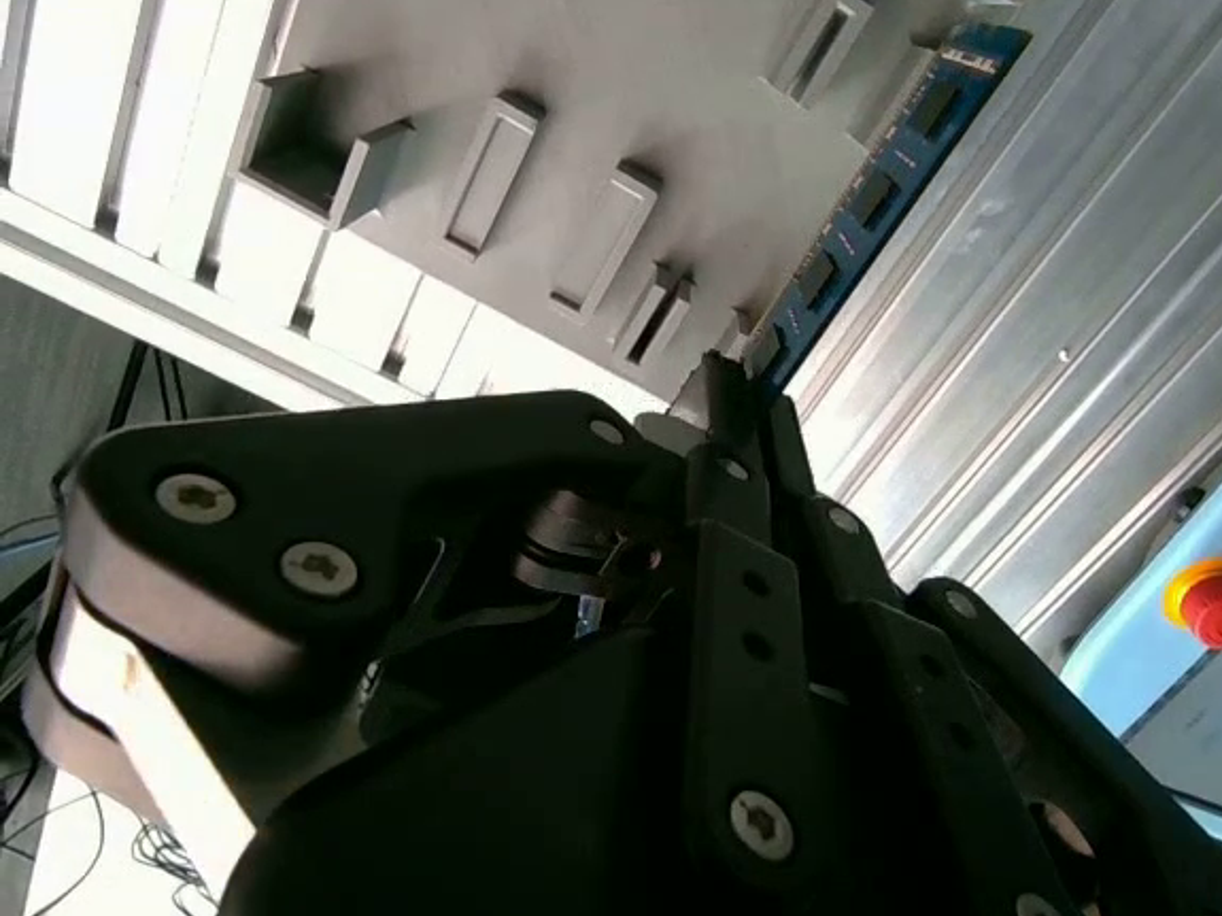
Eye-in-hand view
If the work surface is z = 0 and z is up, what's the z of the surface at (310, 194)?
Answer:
Measured up from the work surface, the surface at (310, 194) is at 3 cm.
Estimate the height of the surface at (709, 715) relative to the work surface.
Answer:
Relative to the work surface, the height of the surface at (709, 715) is 27 cm.
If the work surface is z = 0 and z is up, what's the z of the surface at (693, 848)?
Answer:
The surface at (693, 848) is 28 cm above the work surface.
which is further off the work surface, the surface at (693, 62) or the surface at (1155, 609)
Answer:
Of the surface at (693, 62) and the surface at (1155, 609), the surface at (1155, 609) is higher.
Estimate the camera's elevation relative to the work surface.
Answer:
The lens's height over the work surface is 32 cm.
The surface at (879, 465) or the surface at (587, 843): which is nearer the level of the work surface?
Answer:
The one that's lower is the surface at (879, 465).
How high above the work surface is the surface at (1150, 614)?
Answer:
The surface at (1150, 614) is 4 cm above the work surface.
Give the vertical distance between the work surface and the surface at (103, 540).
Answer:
The surface at (103, 540) is 26 cm above the work surface.
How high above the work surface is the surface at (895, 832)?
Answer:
Relative to the work surface, the height of the surface at (895, 832) is 27 cm.
